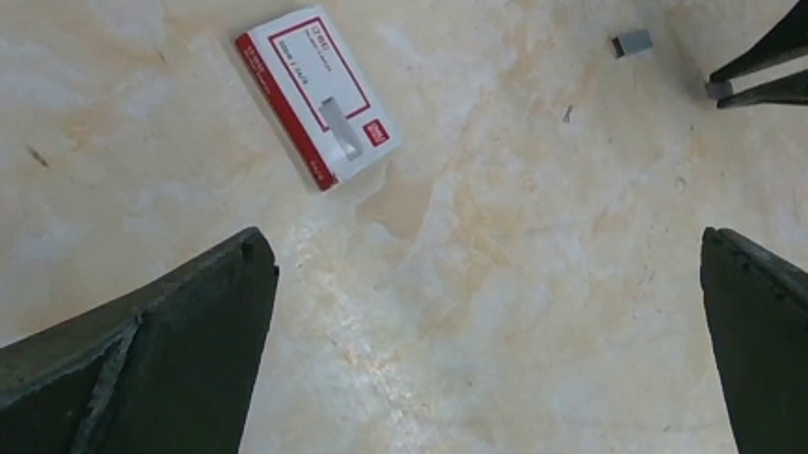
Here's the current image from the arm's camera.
true width of the small red-edged box at (x=339, y=127)	40 mm
the small red-edged box at (x=339, y=127) length	67 mm
